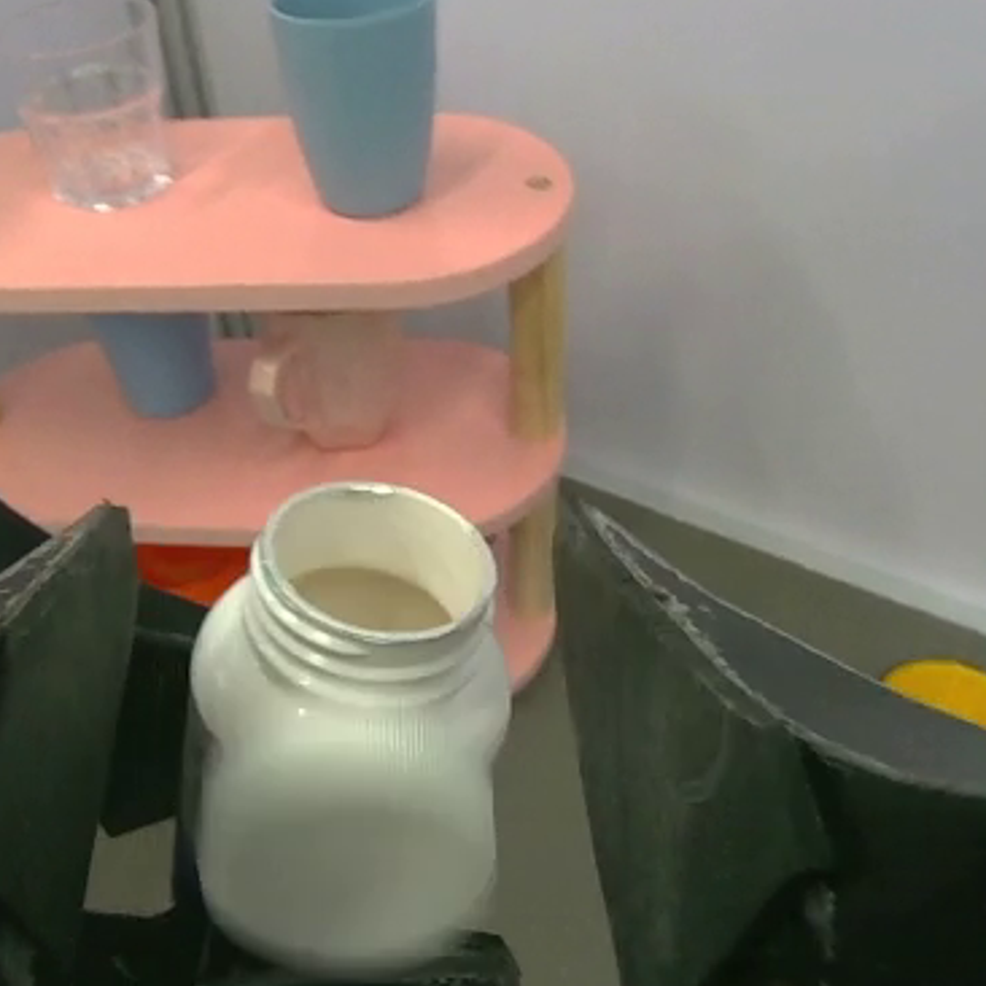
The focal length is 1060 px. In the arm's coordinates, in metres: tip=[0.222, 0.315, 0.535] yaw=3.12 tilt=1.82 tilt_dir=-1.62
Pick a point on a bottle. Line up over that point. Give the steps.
Bottle: pixel (348, 672)
Going straight down, the gripper lands at: (361, 625)
Gap right in the image ≈ -0.001 m
Gap up in the image ≈ -0.015 m
Image right, in the arm's axes = (cos(yaw), sin(yaw)) = (cos(3.12), sin(3.12)) = (-1.000, 0.022)
Image up, in the arm's axes = (-sin(yaw), cos(yaw)) = (-0.022, -1.000)
Move = gap right × image right + gap up × image up = -0.001 × (-1.000, 0.022) + (-0.015) × (-0.022, -1.000) = (0.001, 0.015) m
New position = tip + move = (0.222, 0.315) + (0.001, 0.015) = (0.223, 0.330) m
Distance to move = √(0.001² + 0.015²) = 0.015 m
Lined up before the move (within 0.02 m)? 0.015 < 0.02, so yes
